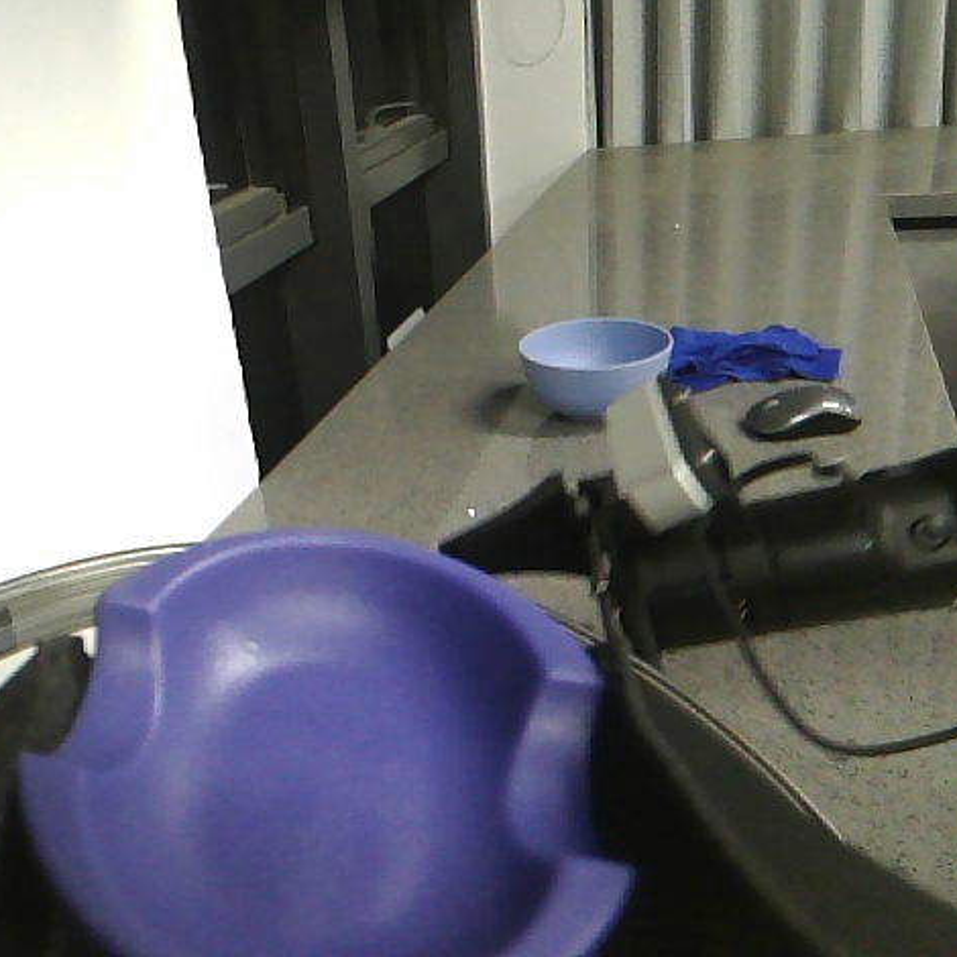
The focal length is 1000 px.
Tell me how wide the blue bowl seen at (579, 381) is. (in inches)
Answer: 5.0 in
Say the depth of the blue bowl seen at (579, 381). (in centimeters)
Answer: 91.2 cm
